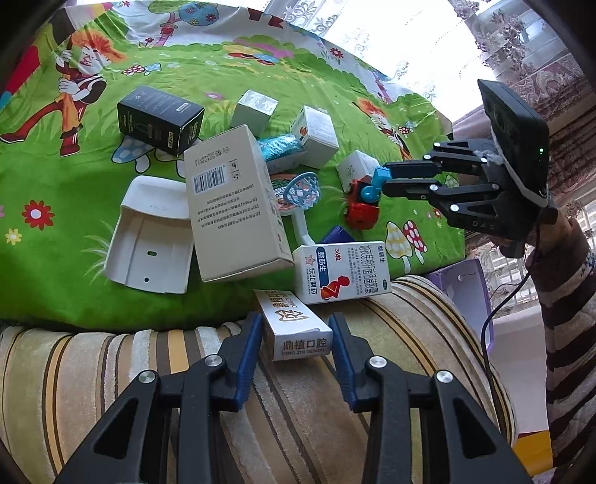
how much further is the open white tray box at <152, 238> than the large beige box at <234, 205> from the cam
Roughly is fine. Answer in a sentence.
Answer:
With the large beige box at <234, 205> set to zero depth, the open white tray box at <152, 238> sits at 1 inch.
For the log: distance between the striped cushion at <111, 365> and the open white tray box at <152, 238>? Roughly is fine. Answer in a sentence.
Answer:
Taking depth into account, the striped cushion at <111, 365> and the open white tray box at <152, 238> are 4 inches apart.
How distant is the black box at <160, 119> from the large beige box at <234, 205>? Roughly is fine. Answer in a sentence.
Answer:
From the large beige box at <234, 205> to the black box at <160, 119> it is 5 inches.
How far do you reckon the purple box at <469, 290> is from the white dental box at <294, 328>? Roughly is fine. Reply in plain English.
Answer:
Straight-line distance, the purple box at <469, 290> to the white dental box at <294, 328>: 24 inches.
